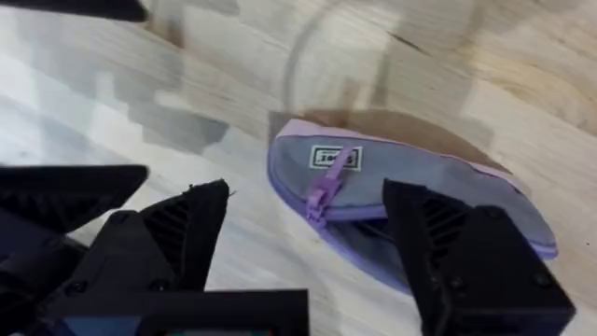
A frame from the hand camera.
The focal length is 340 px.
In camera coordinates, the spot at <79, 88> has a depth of 0.351m.
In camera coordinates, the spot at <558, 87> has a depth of 0.264m.
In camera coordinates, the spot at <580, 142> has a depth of 0.275m.
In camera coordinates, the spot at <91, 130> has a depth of 0.368m.
